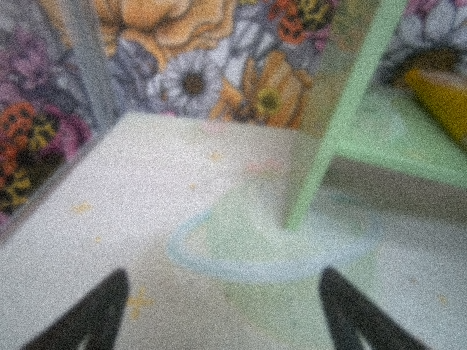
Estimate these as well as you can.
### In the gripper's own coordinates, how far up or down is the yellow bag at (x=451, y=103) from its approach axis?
up: 2.2 inches

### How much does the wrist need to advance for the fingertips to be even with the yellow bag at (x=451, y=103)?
~5.1 inches

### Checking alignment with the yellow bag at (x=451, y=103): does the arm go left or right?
right

